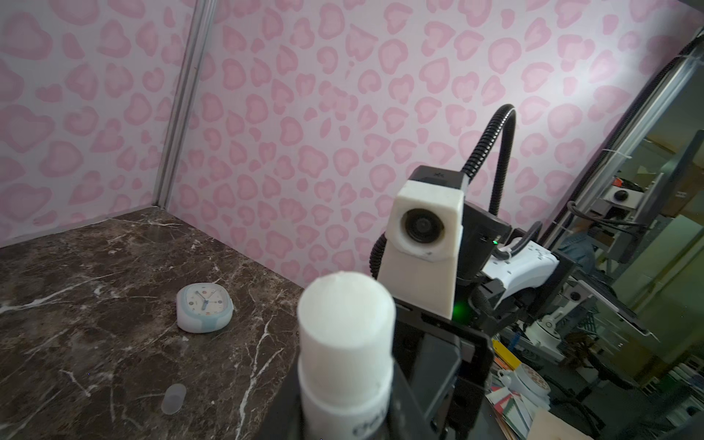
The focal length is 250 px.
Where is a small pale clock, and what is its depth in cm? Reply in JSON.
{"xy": [204, 303], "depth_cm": 47.7}
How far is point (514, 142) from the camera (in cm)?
61.2
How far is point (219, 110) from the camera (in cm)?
68.5
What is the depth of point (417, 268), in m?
0.145
